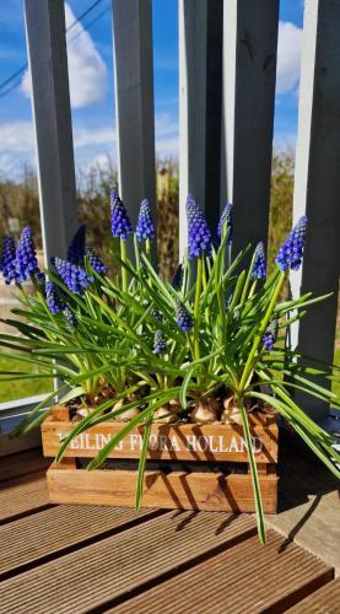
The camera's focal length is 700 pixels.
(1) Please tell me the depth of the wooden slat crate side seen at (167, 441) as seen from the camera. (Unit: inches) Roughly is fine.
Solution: Around 24 in
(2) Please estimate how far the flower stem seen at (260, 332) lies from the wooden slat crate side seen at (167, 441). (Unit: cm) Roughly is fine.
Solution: Around 13 cm
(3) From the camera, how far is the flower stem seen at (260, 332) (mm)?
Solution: Around 604 mm
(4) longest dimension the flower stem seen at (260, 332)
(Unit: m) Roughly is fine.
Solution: Around 0.11 m
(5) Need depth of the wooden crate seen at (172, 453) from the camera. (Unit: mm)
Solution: Around 612 mm
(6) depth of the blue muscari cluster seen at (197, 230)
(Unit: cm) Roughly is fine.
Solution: Around 59 cm
